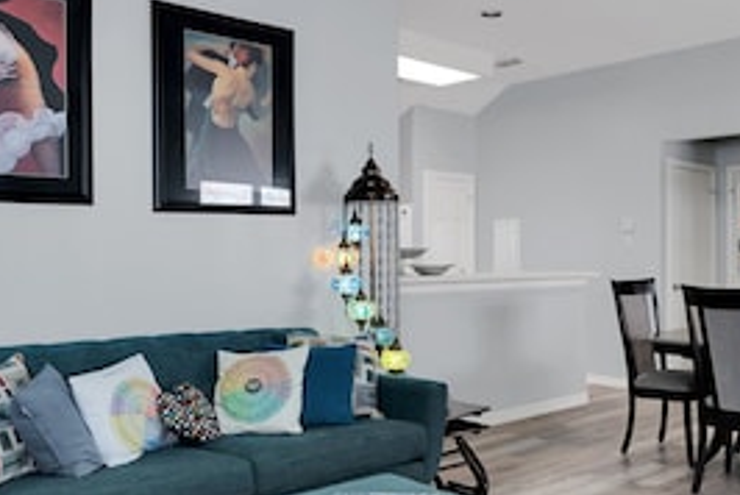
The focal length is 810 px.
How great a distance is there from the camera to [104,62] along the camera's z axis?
347 cm

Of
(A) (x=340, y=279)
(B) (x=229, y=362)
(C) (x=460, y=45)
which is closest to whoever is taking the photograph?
(B) (x=229, y=362)

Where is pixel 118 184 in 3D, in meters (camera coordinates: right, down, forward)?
(-1.02, -0.26, 3.50)

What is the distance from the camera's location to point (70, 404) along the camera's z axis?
9.12 ft

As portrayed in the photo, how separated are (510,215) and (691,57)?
2235 millimetres

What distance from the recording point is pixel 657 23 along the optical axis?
5565mm

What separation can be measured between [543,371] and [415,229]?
2378mm

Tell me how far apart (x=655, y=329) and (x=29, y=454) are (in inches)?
134

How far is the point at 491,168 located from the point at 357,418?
4.89 metres

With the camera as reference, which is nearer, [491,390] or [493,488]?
[493,488]

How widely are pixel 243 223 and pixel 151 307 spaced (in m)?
0.58

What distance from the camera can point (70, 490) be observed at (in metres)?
2.52

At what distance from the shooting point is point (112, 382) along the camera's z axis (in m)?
2.92

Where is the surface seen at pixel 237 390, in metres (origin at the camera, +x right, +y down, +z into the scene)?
(-0.49, 0.56, 3.20)

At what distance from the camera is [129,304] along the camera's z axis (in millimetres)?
3525

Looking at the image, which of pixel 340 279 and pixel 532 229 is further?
pixel 532 229

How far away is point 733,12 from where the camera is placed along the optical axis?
5.23 metres

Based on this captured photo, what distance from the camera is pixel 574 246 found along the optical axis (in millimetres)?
7087

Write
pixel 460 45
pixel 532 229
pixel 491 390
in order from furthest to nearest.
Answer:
pixel 532 229 > pixel 460 45 > pixel 491 390

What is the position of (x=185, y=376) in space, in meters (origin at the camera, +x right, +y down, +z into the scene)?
(-0.72, 0.52, 3.33)

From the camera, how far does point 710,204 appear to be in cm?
700

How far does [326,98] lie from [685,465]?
2.67 metres
